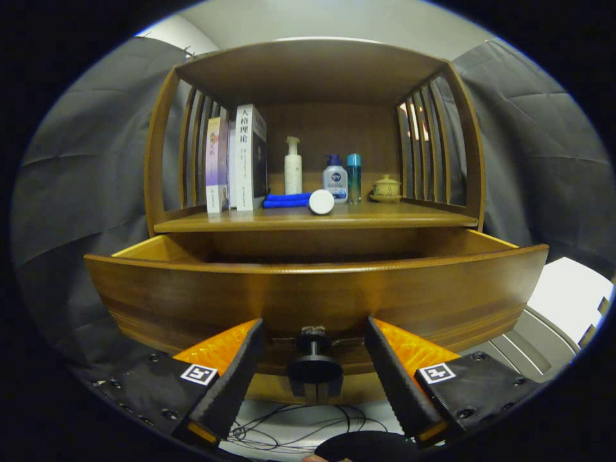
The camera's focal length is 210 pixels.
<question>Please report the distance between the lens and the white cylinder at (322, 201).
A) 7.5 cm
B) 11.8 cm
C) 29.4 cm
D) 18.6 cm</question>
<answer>C</answer>
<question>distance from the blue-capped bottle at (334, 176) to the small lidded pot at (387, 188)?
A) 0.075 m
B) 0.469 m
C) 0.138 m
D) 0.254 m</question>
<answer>C</answer>
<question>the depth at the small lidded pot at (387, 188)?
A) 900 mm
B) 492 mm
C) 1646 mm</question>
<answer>B</answer>
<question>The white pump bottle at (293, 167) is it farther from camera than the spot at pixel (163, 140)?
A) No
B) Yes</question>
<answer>B</answer>
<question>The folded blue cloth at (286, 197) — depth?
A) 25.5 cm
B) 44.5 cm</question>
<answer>B</answer>
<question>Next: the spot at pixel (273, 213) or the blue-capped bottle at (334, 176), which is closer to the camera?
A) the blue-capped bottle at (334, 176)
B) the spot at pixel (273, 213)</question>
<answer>B</answer>
